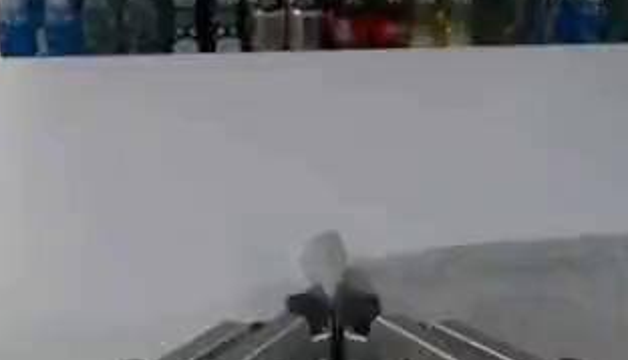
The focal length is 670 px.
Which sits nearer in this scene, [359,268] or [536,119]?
[359,268]

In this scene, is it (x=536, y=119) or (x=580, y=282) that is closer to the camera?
(x=580, y=282)

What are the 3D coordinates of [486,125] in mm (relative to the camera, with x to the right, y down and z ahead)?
(87, -28, 340)

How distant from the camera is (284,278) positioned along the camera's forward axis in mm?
239

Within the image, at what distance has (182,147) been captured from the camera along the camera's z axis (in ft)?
1.008

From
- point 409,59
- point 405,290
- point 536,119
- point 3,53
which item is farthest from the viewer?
point 3,53

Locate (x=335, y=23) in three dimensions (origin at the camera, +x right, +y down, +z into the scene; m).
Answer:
(0.037, -0.285, 1.193)

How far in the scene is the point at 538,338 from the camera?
22.4 cm

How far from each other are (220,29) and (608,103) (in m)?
0.891

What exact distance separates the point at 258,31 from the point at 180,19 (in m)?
0.139

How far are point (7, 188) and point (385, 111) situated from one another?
0.185 meters

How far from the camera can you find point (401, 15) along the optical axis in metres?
1.200

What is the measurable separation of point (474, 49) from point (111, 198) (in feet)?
0.825

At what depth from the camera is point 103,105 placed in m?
0.335

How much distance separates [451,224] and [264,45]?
3.147 feet

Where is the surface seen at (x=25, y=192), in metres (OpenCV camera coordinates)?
(-0.120, 0.005, 0.271)

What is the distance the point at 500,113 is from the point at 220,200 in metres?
0.162

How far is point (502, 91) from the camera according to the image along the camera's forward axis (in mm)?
373

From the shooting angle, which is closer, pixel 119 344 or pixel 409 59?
pixel 119 344

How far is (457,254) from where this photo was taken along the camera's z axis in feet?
0.844

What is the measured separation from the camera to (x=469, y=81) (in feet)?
1.249

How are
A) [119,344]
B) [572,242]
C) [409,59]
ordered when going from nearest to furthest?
[119,344] → [572,242] → [409,59]

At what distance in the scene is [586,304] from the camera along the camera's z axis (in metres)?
0.239
